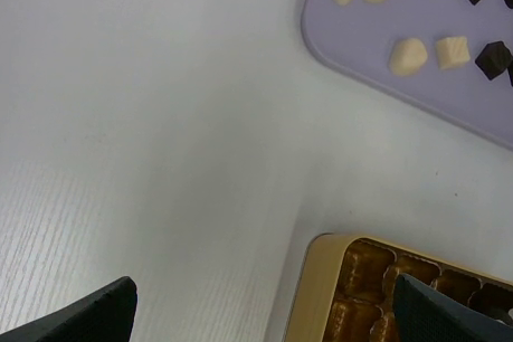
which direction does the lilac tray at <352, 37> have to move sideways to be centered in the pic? left
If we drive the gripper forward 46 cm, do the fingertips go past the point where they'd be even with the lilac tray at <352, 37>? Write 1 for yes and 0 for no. 1
